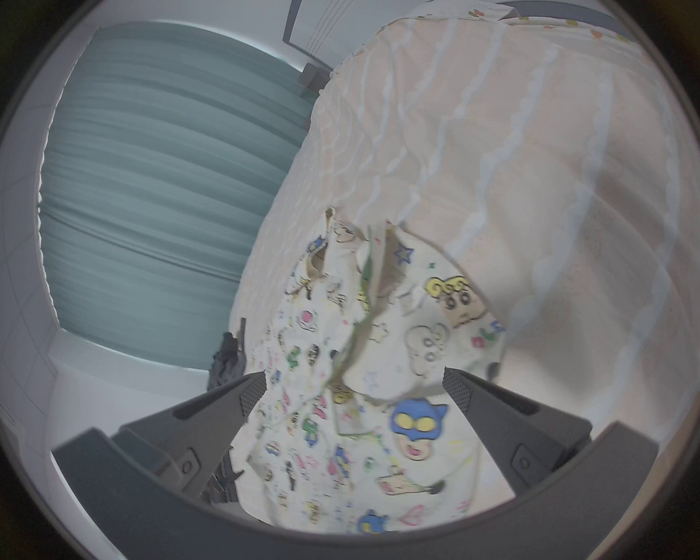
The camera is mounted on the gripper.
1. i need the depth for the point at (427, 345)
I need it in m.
The depth is 0.133 m.
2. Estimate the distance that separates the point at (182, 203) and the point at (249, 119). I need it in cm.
Approximately 78.5 cm.
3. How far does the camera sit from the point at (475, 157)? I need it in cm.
Its depth is about 12.9 cm.
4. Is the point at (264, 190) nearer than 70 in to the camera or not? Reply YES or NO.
YES
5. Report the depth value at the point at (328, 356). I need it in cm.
I'd estimate 22.4 cm.
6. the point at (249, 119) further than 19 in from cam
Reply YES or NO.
YES
